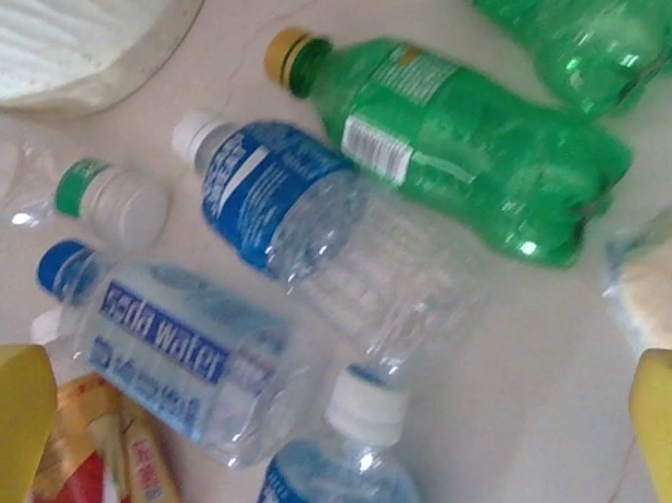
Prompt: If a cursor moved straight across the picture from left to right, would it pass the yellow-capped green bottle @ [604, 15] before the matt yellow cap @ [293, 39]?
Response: no

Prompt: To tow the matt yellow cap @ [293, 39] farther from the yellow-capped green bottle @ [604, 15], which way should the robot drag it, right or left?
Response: left

